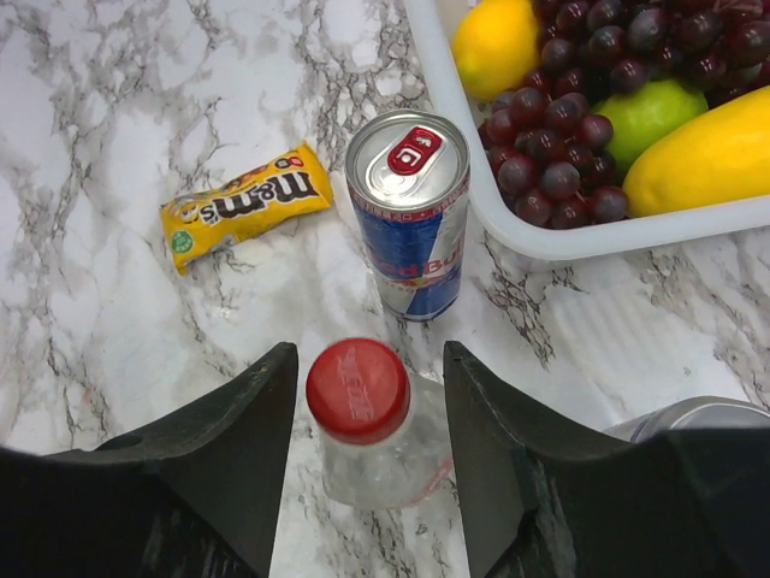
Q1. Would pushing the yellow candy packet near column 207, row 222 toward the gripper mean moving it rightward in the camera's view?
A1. yes

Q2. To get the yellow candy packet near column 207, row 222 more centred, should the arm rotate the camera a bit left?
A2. yes

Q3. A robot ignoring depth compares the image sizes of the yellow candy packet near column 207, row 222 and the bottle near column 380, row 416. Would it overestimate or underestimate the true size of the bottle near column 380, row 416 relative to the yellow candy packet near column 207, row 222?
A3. overestimate

